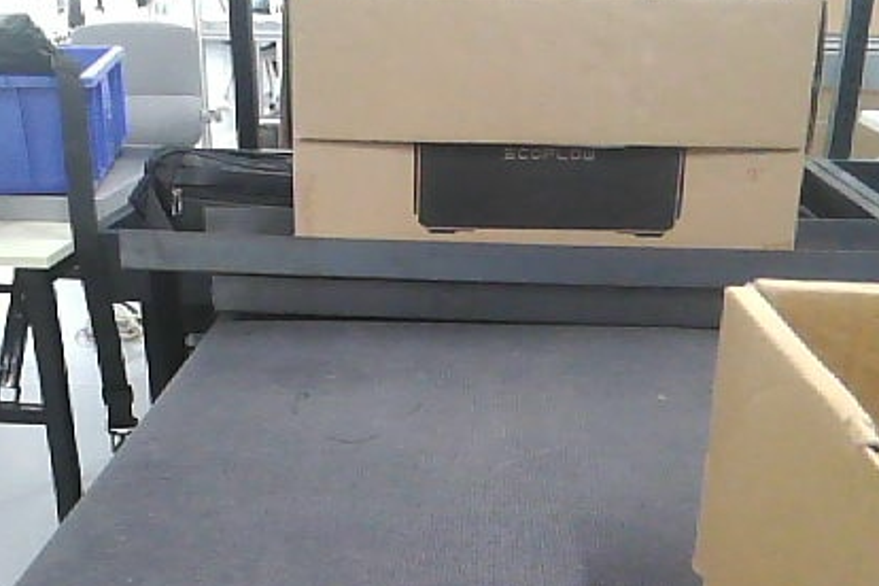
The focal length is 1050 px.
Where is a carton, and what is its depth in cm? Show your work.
Pixel: (612, 117)
Opposite edges: (294, 111), (810, 120)
Apparent size = sqrt((810 - 294)**2 + (120 - 111)**2) = 516 px
Real size ~ 45.7 cm
Distance = focal length * real size / apparent size = 1050 * 45.7 / 516 = 93.0 cm
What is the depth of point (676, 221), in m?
0.974
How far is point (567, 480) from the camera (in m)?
0.716
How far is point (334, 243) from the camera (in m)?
0.969
